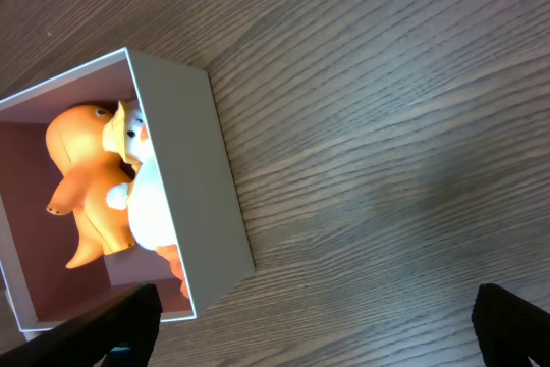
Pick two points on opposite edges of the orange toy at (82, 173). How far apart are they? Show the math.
True span ≈ 13.0 cm
Edges: (64, 112), (106, 254)
Span in the image = √((106 - 64)² + (254 - 112)²) = 148 px
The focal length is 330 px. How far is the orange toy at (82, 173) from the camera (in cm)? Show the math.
Depth = focal length · true span / span in the image = 330 · 13.0 / 148 = 29.0 cm
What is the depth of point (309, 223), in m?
0.293
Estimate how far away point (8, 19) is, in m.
0.369
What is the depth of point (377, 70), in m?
0.259
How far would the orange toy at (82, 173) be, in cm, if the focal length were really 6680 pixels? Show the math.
Depth = focal length · true span / span in the image = 6680 · 13.0 / 148 = 586.8 cm
